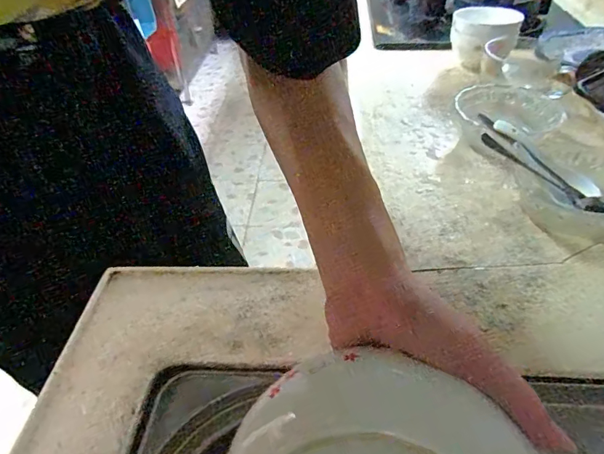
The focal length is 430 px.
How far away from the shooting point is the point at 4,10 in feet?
0.77

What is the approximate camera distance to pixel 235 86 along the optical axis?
2.30 meters

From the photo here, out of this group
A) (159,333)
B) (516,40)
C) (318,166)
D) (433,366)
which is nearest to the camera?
(433,366)

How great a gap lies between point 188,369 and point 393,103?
0.51 m

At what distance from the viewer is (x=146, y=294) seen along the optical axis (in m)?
0.41

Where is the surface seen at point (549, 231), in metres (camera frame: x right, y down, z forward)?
(0.254, 0.005, 0.448)

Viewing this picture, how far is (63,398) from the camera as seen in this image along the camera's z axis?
33.5 cm

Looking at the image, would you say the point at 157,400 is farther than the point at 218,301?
No

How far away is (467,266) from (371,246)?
183mm

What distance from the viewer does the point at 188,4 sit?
2309mm

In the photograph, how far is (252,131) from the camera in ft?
7.04

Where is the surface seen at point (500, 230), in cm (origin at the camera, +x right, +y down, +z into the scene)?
(20.8, 0.4, 45.4)

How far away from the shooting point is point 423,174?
53.5 cm

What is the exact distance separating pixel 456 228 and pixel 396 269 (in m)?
0.23

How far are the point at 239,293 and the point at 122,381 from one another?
4.81 inches

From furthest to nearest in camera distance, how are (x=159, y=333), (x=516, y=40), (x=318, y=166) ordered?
(x=516, y=40)
(x=159, y=333)
(x=318, y=166)

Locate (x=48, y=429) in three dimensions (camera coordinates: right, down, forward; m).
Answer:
(-0.187, 0.149, 0.316)

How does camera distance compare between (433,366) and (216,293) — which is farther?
(216,293)

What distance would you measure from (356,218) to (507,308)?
0.18m

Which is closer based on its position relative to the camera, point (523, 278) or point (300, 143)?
point (300, 143)

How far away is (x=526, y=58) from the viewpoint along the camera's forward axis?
71.5 cm

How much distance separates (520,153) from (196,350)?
386 millimetres

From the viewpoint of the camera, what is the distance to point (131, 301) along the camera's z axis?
0.41 m
